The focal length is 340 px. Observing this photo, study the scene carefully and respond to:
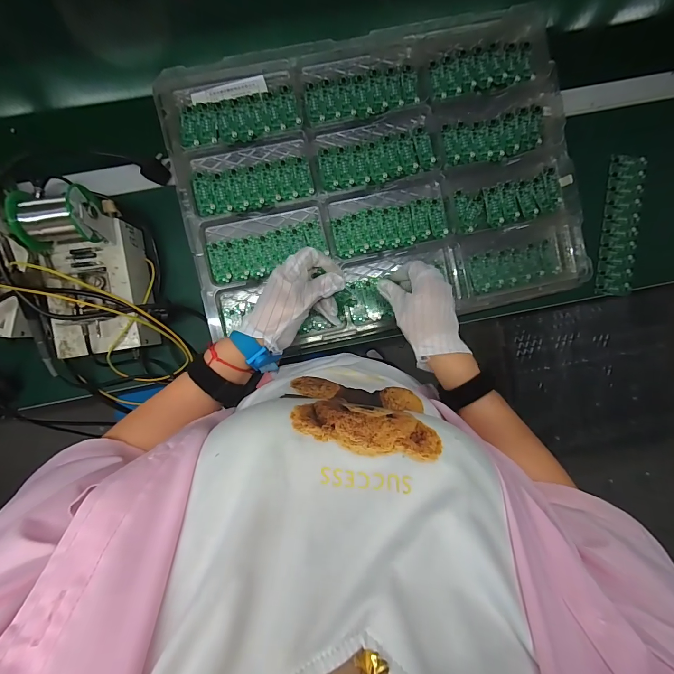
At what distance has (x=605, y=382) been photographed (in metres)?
0.84

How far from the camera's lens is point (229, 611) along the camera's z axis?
5.72 inches

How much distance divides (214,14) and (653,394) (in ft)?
4.17

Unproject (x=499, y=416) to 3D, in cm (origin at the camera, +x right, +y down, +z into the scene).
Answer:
(17.3, 8.4, 36.6)

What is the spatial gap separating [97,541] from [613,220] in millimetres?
762

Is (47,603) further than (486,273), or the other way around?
(486,273)

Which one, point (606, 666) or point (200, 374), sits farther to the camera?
point (200, 374)

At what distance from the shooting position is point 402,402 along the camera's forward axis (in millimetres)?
319

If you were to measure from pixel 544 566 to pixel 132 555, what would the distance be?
0.21 meters

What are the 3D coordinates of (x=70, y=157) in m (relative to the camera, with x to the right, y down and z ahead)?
(-0.361, -0.244, 0.463)

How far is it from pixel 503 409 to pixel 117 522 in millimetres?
350

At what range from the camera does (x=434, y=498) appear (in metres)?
0.19

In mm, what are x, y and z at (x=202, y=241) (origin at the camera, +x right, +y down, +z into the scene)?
(-188, -135, 479)

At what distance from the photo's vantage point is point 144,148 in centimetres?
50.5

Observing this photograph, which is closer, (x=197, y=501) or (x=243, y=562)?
(x=243, y=562)

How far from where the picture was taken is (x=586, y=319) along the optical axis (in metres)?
0.84

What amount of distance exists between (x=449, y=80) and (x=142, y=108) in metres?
0.44

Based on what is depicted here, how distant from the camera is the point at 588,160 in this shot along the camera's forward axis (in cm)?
86.0

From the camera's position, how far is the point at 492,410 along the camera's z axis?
36.8 centimetres

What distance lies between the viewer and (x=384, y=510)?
7.42 inches

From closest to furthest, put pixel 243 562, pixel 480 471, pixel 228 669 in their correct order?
pixel 228 669, pixel 243 562, pixel 480 471

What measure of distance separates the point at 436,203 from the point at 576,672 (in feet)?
1.59

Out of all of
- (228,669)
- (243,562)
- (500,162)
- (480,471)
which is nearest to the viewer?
(228,669)
